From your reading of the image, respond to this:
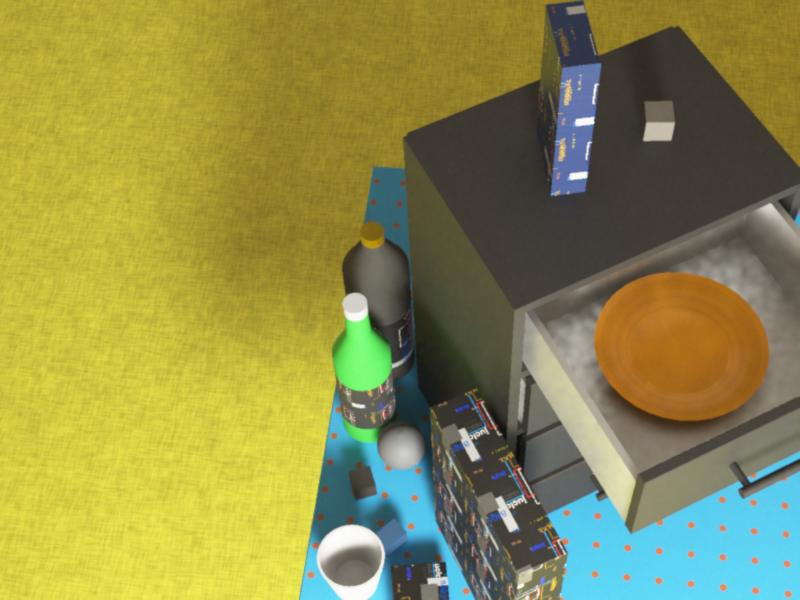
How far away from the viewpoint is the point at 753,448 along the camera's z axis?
4.133 feet

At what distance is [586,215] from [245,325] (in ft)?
4.681

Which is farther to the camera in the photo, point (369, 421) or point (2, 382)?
point (2, 382)

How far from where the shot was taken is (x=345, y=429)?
184.0cm

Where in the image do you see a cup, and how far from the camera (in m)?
[351,561], 1.730 m

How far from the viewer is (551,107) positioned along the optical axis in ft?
4.216

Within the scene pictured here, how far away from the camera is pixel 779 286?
56.83 inches

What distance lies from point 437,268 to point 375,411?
326 mm

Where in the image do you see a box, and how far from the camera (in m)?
[491, 508], 1.419 m

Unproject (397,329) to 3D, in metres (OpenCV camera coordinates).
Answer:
(-0.003, 0.040, 1.769)

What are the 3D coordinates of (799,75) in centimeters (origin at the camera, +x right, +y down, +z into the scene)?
(90.7, -51.0, 297.4)

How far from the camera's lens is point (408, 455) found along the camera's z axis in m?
1.757

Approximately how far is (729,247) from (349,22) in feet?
5.981

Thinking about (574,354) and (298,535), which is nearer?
(574,354)

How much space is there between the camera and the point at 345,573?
1721 mm

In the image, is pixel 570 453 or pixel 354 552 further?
pixel 354 552

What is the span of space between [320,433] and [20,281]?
0.744 meters

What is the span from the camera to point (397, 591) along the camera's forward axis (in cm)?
168.1

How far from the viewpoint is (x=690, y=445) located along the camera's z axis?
1.343 meters
